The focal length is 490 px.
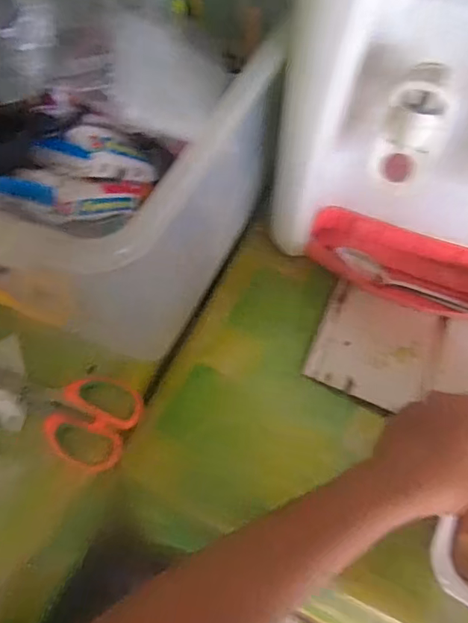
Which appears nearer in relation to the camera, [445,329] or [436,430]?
[436,430]

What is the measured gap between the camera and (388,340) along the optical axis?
19.85 inches

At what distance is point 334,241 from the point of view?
1.791 feet

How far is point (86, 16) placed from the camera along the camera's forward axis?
30.2 cm

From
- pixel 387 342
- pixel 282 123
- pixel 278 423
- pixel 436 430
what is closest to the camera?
pixel 436 430

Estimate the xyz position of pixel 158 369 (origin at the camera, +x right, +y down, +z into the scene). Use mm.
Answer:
(-72, 55, 472)

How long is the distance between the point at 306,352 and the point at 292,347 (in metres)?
0.014

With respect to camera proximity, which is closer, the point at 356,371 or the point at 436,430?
the point at 436,430

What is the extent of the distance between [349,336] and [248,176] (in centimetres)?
18.7

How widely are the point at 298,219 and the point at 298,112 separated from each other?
12.5 centimetres

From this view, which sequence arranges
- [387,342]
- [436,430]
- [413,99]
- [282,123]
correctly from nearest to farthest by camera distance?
[413,99], [436,430], [282,123], [387,342]

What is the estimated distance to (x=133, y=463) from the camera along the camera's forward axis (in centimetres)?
43.5

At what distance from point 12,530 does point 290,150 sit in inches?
15.38

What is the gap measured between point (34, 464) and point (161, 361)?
0.451 feet

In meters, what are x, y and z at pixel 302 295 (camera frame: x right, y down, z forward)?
(0.072, -0.018, 0.524)

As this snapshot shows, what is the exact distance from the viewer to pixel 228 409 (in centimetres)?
45.8

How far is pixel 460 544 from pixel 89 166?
0.391 metres

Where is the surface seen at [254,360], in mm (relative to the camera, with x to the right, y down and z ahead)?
(19, 46, 480)

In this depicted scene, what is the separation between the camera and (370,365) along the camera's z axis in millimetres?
489

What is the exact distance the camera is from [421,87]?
0.309 m

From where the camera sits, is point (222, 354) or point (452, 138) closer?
point (452, 138)

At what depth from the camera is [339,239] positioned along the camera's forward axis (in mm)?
545

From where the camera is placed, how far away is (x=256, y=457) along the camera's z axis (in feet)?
1.461
